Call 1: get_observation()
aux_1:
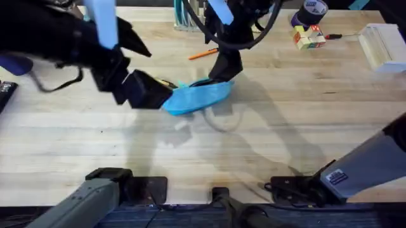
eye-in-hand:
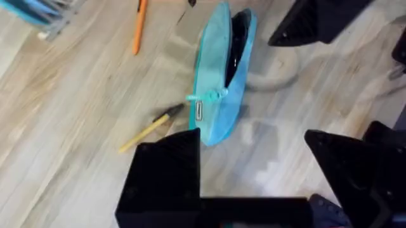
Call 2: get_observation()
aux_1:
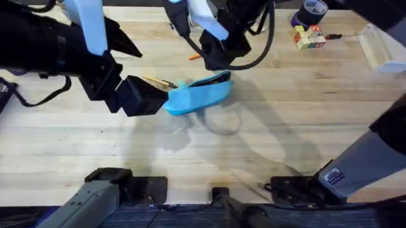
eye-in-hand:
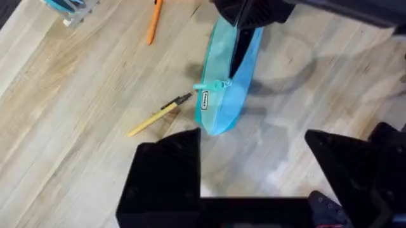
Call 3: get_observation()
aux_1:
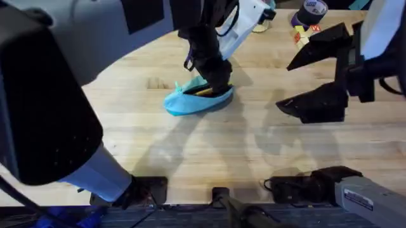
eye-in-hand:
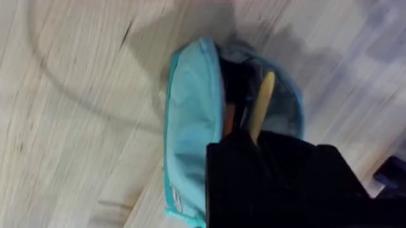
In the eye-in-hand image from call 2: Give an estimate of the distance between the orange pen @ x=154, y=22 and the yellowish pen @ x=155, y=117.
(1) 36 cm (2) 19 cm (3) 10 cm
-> (2)
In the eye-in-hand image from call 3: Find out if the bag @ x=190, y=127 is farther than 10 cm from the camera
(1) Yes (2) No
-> (1)
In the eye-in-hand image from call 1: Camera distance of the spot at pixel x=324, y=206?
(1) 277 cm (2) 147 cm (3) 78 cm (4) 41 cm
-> (4)
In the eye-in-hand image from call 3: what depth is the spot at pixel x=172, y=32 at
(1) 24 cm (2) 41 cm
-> (1)
